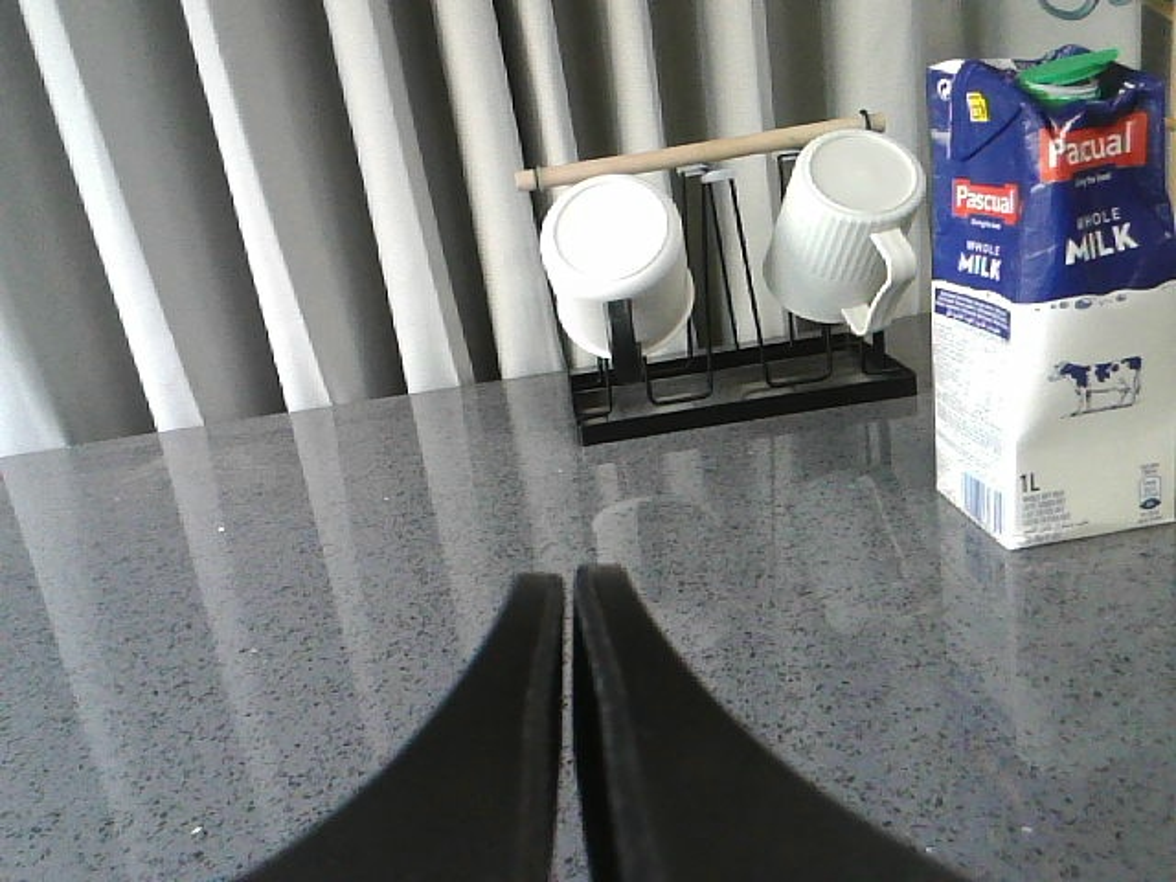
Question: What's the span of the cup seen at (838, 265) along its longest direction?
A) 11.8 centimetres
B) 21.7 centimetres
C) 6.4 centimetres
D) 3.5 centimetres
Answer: A) 11.8 centimetres

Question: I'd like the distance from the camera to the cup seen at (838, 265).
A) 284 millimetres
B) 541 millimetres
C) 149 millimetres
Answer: B) 541 millimetres

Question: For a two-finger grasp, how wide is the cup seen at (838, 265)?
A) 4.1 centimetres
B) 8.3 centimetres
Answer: B) 8.3 centimetres

